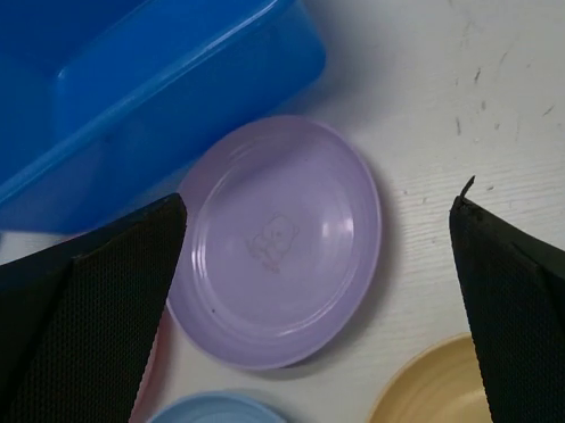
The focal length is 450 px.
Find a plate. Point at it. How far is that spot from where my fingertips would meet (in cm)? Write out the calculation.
Where the fingertips would meet: at (316, 206), depth: about 14.9 cm
Plate: at (278, 260), depth: about 36.5 cm
Forward = object depth - fingertip depth = 36.5 - 14.9 = 21.6 cm
Right of the fingertips: about -4.0 cm
Down from the fingertips: about 6.9 cm
Distance = sqrt(forward^2 + right^2 + down^2) = sqrt(21.6^2 + (-4.0)^2 + 6.9^2) = 23.0 cm
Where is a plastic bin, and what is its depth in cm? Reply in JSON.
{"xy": [144, 27], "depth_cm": 54.0}
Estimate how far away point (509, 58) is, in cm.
34.6
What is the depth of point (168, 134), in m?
0.37
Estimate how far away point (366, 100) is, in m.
0.39
